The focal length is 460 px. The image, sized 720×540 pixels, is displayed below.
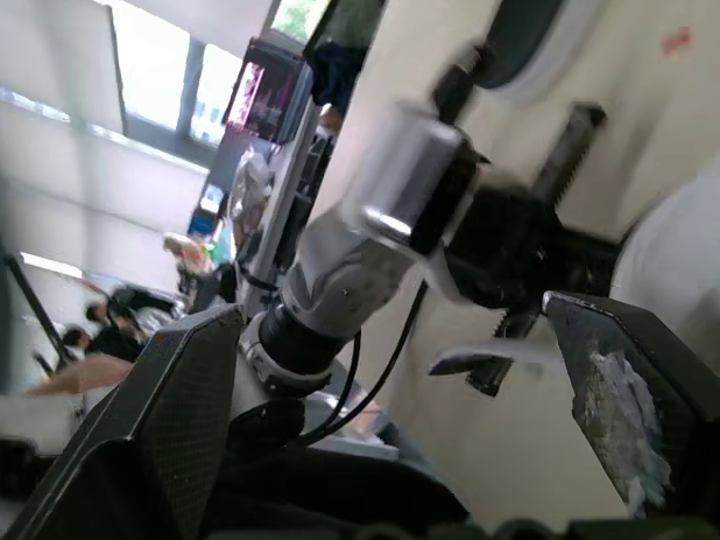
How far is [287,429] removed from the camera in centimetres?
31.4

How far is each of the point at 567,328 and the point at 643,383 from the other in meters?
0.026

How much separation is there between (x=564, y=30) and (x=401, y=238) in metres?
0.199

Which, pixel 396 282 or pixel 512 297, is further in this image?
pixel 396 282

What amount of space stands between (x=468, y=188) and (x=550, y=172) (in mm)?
34

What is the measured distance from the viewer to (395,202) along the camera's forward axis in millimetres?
145

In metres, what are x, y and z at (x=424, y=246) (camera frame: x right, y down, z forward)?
(0.023, -0.008, 0.162)

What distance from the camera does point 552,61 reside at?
27.4cm

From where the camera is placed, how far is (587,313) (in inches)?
3.30

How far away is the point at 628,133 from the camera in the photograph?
0.233 metres

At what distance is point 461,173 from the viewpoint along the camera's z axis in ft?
0.500

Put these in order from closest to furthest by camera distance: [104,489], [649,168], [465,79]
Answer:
1. [104,489]
2. [465,79]
3. [649,168]

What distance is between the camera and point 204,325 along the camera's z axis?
0.086 meters

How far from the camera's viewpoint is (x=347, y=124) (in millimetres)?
703

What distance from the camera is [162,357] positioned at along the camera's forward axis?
73mm

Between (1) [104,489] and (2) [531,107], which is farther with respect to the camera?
(2) [531,107]

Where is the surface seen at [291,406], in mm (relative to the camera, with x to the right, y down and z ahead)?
(-48, 94, 313)

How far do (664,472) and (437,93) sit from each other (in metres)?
0.126

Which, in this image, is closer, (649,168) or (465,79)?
(465,79)

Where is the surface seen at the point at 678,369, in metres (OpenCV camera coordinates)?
(0.046, 0.014, 0.064)

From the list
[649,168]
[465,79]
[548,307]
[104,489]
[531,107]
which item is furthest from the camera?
[531,107]

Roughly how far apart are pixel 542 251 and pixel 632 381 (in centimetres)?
11.5

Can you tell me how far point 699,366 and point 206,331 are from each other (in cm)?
8.1
